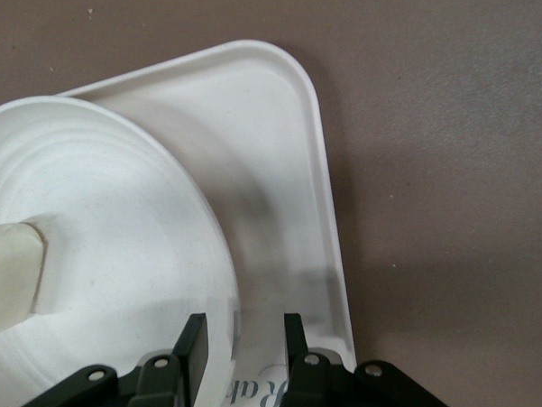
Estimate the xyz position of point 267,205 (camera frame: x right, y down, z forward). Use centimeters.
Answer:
(-0.2, 0.1, 16.9)

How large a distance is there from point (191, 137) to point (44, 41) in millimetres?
108

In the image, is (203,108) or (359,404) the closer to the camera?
(359,404)

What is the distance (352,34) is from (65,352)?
0.242 metres

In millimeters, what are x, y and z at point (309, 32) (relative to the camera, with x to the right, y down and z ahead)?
(17, -76, 156)

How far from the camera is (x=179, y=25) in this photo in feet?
0.563

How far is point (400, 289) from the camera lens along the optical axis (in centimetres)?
16.0

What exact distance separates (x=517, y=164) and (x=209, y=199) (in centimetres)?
13.6

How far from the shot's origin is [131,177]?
181 millimetres

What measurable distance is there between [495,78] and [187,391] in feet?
0.550

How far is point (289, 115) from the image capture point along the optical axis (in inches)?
6.26

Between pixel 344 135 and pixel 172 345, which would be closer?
pixel 344 135

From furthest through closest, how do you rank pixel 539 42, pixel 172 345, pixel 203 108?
1. pixel 172 345
2. pixel 203 108
3. pixel 539 42

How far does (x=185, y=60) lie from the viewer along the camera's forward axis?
0.164 m

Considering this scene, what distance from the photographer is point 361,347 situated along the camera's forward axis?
169 mm

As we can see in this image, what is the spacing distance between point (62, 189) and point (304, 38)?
0.502 feet

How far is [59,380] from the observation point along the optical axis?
0.214 metres

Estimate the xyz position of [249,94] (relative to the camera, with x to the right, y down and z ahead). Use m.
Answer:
(-0.010, -0.051, 0.162)

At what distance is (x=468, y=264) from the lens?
0.151 metres

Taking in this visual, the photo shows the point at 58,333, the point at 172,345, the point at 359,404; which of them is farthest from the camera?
the point at 58,333

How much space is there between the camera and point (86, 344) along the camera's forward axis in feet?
0.690

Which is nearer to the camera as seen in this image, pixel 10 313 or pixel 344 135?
pixel 344 135

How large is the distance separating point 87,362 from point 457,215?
0.224 m
